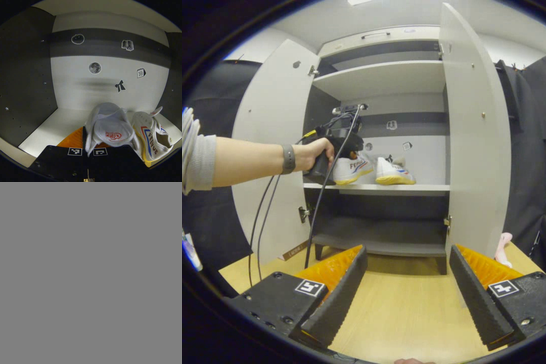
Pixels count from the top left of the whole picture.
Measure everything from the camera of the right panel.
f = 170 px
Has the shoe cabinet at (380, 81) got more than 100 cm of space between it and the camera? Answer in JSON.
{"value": false}
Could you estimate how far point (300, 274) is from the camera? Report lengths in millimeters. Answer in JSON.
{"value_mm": 94}
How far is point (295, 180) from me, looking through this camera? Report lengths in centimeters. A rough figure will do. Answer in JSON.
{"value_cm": 48}
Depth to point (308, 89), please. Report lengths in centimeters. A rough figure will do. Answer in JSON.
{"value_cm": 48}
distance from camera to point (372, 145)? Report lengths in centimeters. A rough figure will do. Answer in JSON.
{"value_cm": 69}
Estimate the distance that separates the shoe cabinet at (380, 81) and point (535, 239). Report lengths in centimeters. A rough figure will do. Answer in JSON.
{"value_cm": 134}
